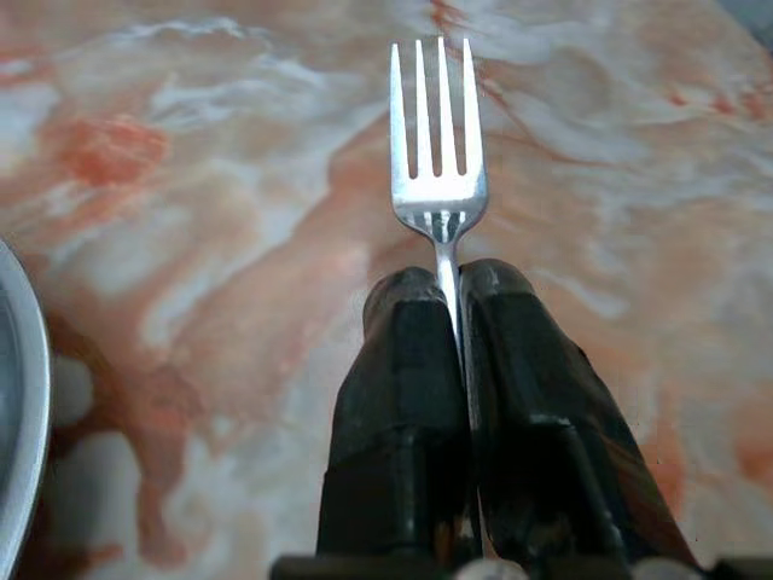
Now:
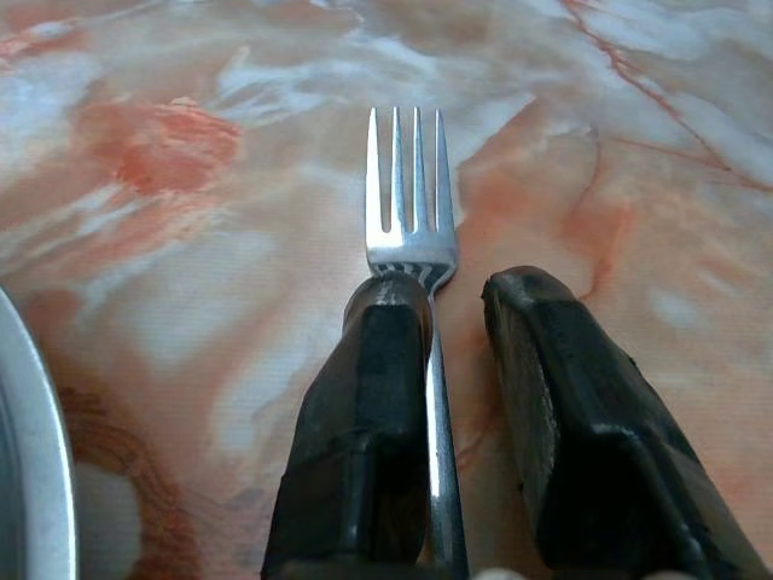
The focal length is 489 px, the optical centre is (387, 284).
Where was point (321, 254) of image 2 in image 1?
[222, 221]
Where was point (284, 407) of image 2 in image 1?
[189, 316]
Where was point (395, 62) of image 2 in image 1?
[292, 78]
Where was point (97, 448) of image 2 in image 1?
[65, 345]
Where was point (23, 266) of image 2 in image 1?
[8, 239]
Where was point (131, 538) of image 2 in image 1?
[88, 392]
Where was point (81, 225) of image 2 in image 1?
[48, 209]
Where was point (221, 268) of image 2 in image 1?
[150, 234]
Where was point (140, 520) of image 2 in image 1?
[94, 382]
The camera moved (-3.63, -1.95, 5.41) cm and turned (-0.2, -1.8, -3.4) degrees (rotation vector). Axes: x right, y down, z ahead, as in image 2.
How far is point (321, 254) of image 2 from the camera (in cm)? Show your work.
Match in image 1: (222, 221)
Lens distortion: small
Corrected for the turn = (222, 221) rotated by (0.2, 1.8, 3.4) degrees = (243, 211)
Shift in x = 243 - 321 = -78 px
Pixels from centre = 243 - 387 = -144 px
Depth = (focal length * move right - pixels from centre * move ahead) / shift = (489 * (-3.63) - (-144) * 5.41) / (-78) = (-1775.07 - (-779.04)) / (-78) = -996.03 / (-78) = 12.8 cm
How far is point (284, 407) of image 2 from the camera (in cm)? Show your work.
Match in image 1: (189, 316)
Lens distortion: small
Corrected for the turn = (189, 316) rotated by (0.2, 1.8, 3.4) degrees = (205, 303)
Shift in y = 303 - 407 = -104 px
Pixels from centre = 303 - 284 = 19 px
Depth = (focal length * move down - pixels from centre * move ahead) / shift = (489 * (-1.95) - 19 * 5.41) / (-104) = (-953.55 - 102.79) / (-104) = -1056.34 / (-104) = 10.2 cm
